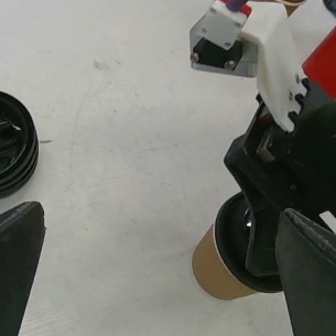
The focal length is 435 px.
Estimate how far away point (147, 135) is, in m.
0.495
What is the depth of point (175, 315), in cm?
40.4
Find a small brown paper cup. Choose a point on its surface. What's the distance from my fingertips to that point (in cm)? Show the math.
Where the fingertips would meet: pixel (158, 215), depth: about 14.9 cm
Small brown paper cup: pixel (218, 268), depth: about 36.5 cm
Forward = object depth - fingertip depth = 36.5 - 14.9 = 21.6 cm
Right of the fingertips: about 4.3 cm
Down from the fingertips: about 6.9 cm
Straight-line distance = sqrt(forward^2 + right^2 + down^2) = sqrt(21.6^2 + 4.3^2 + 6.9^2) = 23.1 cm
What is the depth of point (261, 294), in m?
0.445
